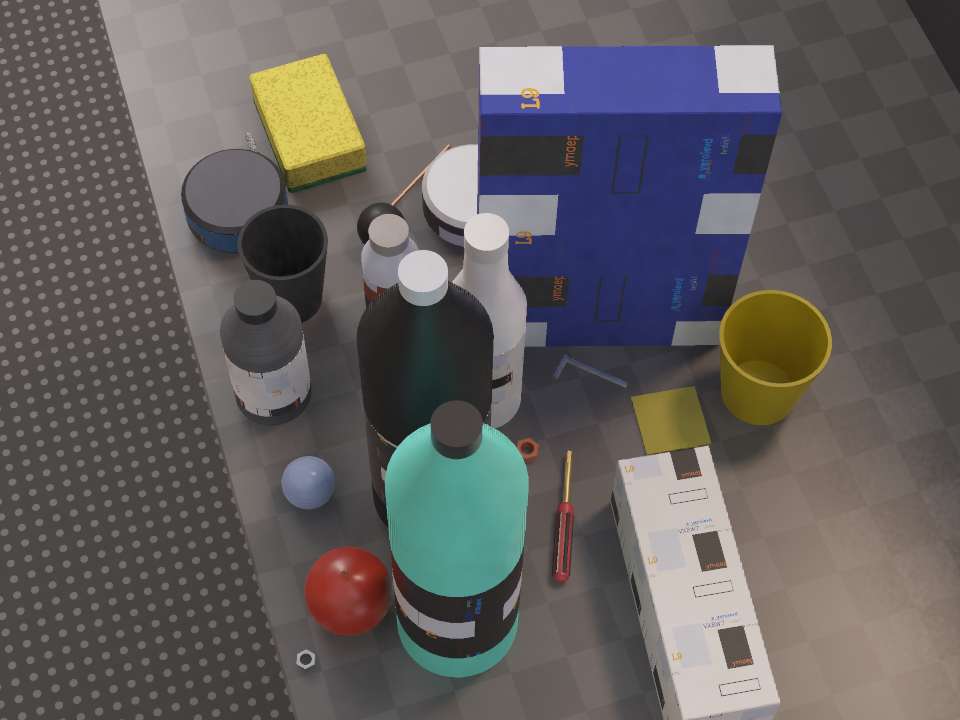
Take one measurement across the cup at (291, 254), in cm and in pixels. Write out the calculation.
Physical size ≈ 7.6 cm
Endpoints: (249, 218), (323, 281)
Size in the image = √((323 - 249)² + (281 - 218)²) = 97 px
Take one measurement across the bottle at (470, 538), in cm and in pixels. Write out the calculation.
Physical size ≈ 8.4 cm
Endpoints: (389, 538), (524, 538)
Size in the image = 524 - 389 = 135 px
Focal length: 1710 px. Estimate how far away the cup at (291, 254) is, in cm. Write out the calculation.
Distance from the camera = focal length × physical size / size in the image = 1710 × 7.6 / 97 = 134.0 cm
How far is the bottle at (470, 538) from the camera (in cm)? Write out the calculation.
Distance from the camera = focal length × physical size / size in the image = 1710 × 8.4 / 135 = 106.4 cm
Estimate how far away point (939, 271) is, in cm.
139.8
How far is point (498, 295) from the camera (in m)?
1.178
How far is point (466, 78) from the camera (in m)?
1.492
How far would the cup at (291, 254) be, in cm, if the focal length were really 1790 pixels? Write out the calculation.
Distance from the camera = focal length × physical size / size in the image = 1790 × 7.6 / 97 = 140.2 cm
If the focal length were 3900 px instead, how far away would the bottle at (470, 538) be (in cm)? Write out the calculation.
Distance from the camera = focal length × physical size / size in the image = 3900 × 8.4 / 135 = 242.7 cm
